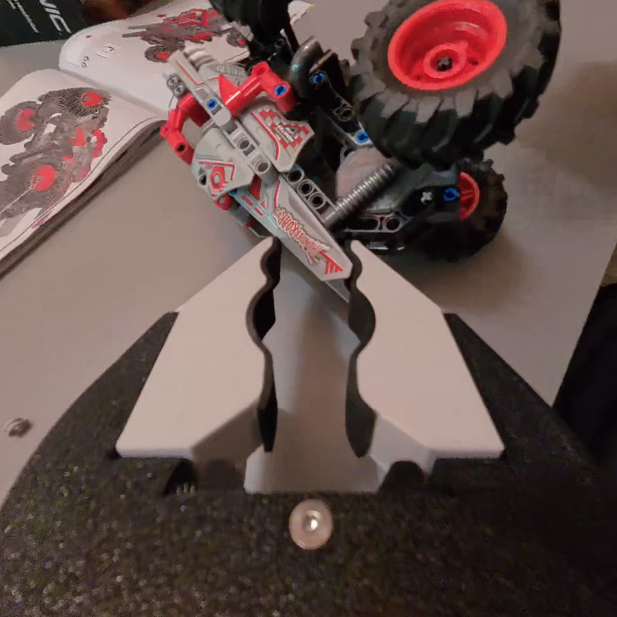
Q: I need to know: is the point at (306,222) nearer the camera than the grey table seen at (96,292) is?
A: yes
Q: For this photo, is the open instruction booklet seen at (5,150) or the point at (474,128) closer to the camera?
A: point at (474,128)
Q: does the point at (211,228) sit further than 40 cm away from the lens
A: no
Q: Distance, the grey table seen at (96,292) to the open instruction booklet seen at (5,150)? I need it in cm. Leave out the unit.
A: 14.4
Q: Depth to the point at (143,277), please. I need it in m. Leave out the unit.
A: 0.198
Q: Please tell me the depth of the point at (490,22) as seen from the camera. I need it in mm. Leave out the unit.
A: 90
